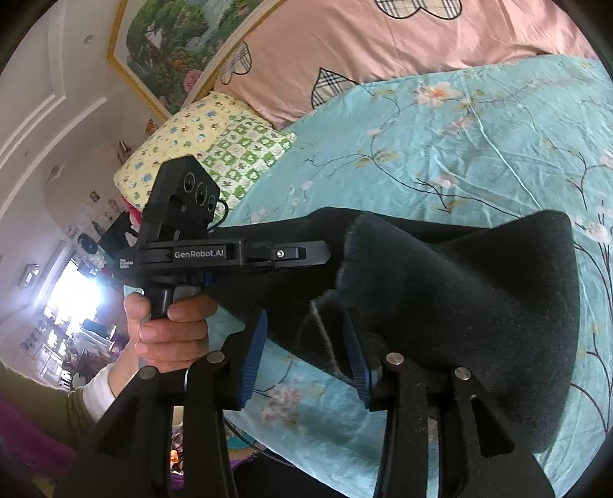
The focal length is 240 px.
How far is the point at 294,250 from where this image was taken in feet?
0.59

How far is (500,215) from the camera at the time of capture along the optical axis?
0.463 ft

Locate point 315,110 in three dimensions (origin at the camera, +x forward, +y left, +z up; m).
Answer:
(0.618, -0.033, 0.426)

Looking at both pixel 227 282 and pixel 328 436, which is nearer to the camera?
pixel 328 436

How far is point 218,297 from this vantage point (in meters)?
0.31

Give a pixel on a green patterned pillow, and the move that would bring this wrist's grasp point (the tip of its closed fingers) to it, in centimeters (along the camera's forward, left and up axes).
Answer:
(218, 145), offset (51.9, 26.8, 36.8)

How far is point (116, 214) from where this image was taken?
2329 mm

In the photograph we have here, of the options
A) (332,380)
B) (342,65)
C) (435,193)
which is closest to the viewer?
(332,380)

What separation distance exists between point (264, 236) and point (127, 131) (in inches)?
100.77

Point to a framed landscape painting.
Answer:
[172,50]

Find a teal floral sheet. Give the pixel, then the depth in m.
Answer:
(479, 153), 0.202 m

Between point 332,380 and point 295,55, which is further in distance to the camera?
point 295,55

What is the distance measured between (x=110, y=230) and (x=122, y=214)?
0.26 m

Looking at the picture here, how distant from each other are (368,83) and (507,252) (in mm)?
592

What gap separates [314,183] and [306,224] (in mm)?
156

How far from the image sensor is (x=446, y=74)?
347 mm

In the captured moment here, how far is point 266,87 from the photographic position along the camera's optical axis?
622mm

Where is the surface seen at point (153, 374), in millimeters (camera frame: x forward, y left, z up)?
(62, 53, -44)

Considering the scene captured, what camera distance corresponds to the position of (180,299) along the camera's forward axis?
0.17 m

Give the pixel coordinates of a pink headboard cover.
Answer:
(383, 50)

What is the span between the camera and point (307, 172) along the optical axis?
1.525ft
